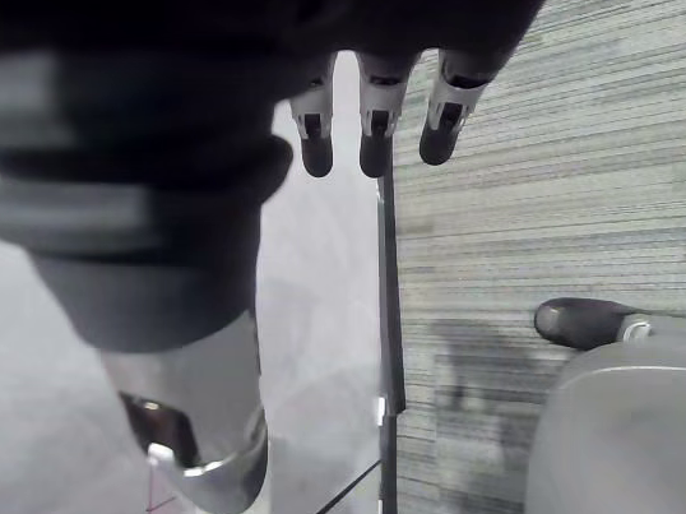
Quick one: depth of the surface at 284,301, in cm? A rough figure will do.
The surface at 284,301 sits about 41cm away.
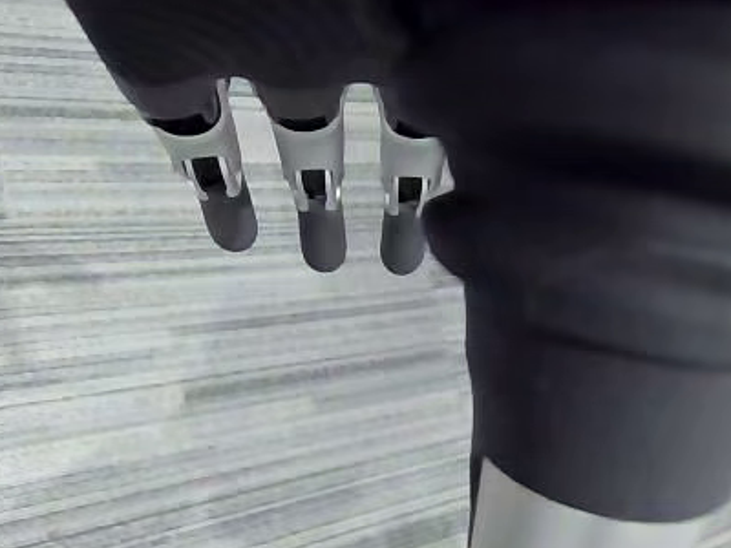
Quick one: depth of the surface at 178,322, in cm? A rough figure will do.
The surface at 178,322 sits about 62cm away.
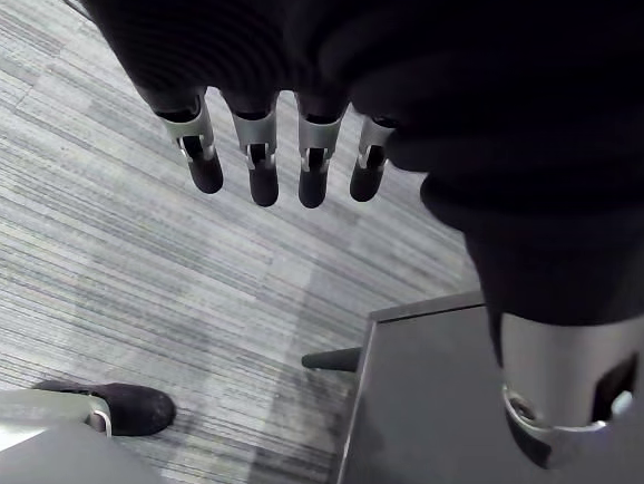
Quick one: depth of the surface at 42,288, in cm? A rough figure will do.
The surface at 42,288 sits about 51cm away.
